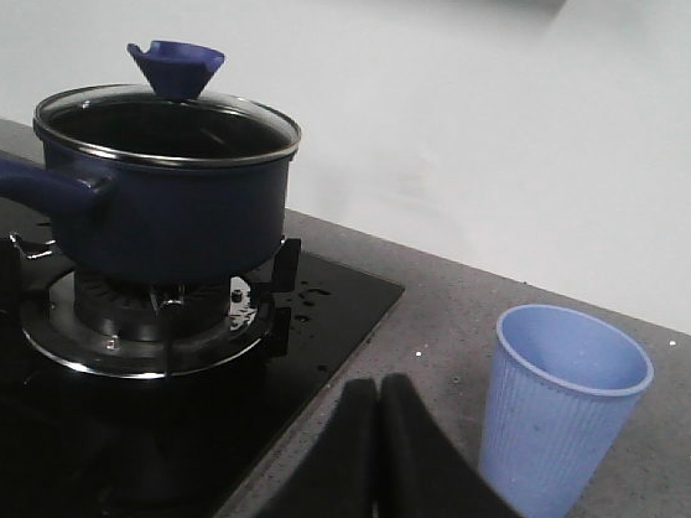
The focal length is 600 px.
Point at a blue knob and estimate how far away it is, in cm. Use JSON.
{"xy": [176, 66], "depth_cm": 36.4}
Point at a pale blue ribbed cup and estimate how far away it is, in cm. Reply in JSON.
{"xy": [564, 409], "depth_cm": 29.4}
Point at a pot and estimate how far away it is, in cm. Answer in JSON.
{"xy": [170, 201], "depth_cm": 34.6}
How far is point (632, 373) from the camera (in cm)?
32.3
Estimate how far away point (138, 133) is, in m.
0.397
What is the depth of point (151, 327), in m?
0.408
